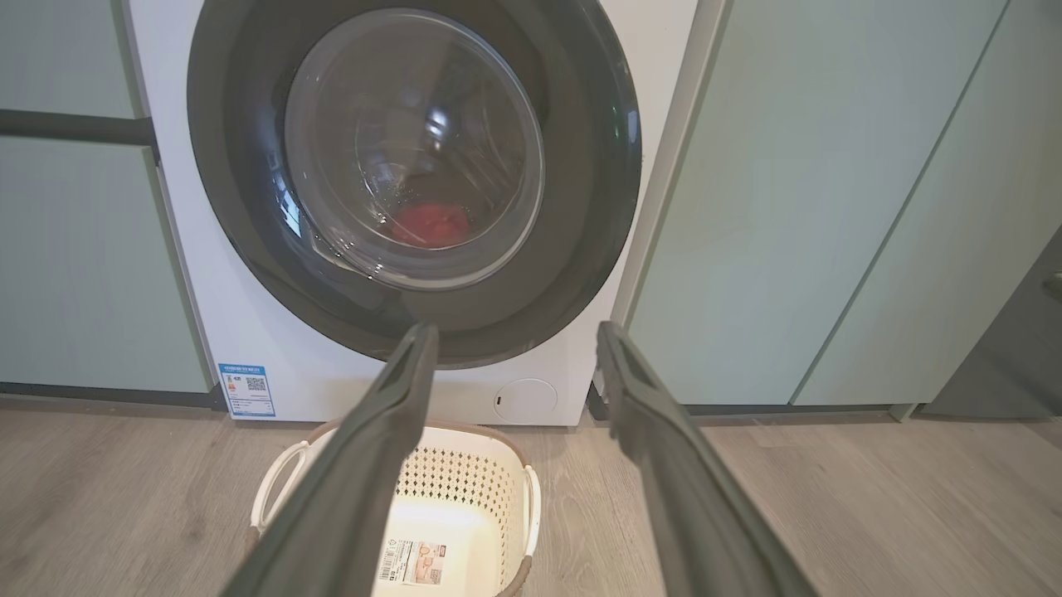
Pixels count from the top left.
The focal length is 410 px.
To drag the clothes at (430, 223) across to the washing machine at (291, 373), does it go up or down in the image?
down
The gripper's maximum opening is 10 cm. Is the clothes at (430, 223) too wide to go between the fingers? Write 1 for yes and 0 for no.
0
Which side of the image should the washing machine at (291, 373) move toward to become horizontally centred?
right
